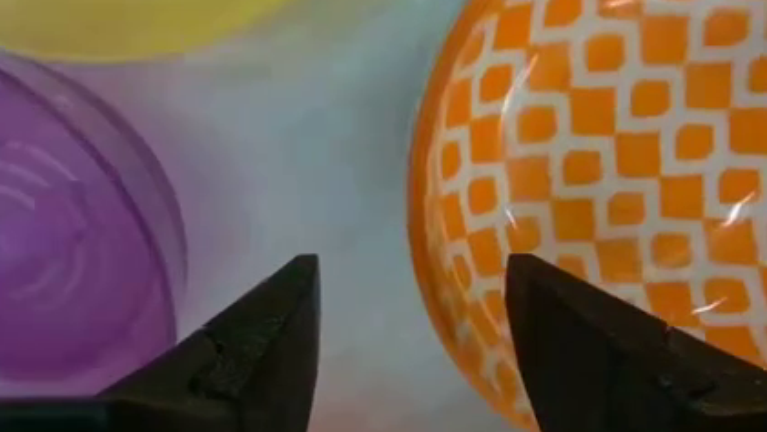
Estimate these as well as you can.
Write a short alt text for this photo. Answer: Open gripper above colorful dishes
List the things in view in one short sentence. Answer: There is an orange and white patterned bowl, a round purple dish, part of a yellow object and two dark gripper fingers over a pale surface.
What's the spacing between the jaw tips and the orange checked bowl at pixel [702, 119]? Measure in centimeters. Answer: Roughly 8.8 cm.
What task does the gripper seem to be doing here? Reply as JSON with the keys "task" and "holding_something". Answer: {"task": "reaching toward dishes on a pale surface", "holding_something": false}
